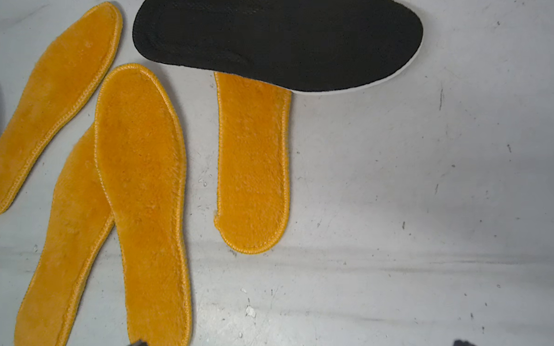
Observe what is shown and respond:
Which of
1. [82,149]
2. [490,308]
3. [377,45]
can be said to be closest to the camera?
[490,308]

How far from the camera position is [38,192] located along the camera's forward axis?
1.095 ft

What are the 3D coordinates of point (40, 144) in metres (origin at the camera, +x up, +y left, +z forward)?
(0.026, 0.237, 0.335)

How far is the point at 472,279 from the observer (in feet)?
0.616

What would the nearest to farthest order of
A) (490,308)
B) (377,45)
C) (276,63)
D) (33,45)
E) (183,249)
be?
(490,308) < (377,45) < (276,63) < (183,249) < (33,45)

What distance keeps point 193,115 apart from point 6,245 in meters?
0.239

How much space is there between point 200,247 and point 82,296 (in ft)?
0.417

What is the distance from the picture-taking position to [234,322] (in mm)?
240

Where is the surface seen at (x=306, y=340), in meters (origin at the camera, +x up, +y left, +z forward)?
(-0.113, -0.022, 0.219)

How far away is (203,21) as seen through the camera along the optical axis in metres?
0.271

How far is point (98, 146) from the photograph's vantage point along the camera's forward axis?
28.6 cm

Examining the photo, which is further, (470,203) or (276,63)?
(276,63)

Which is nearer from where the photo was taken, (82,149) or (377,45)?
(377,45)

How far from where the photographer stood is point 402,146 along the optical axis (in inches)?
8.48

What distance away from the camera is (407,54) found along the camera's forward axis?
20.7 centimetres

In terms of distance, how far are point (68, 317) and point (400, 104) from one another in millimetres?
331

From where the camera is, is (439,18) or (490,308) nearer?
(490,308)

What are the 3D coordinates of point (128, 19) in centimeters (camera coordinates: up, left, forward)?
(14.0, 14.4, 32.4)

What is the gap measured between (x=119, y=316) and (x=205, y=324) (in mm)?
85

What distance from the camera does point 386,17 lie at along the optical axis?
218mm

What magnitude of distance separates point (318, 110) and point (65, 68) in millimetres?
266

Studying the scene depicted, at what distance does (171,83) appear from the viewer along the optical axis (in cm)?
29.5

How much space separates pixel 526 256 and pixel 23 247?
0.434 metres
